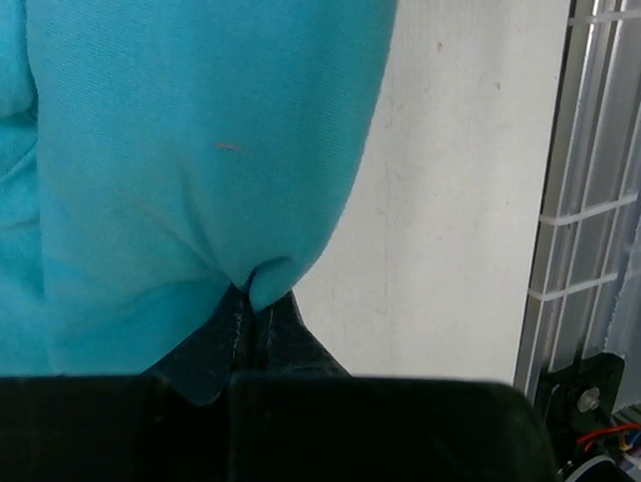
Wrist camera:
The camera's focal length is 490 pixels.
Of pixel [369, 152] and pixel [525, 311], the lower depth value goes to pixel [369, 152].
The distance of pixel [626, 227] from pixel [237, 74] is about 27.8 cm.
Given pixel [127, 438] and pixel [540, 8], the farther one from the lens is pixel [540, 8].
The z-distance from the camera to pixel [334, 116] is 11.9 cm.
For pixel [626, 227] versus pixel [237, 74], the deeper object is pixel [626, 227].
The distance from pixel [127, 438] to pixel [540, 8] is 24.0 cm.
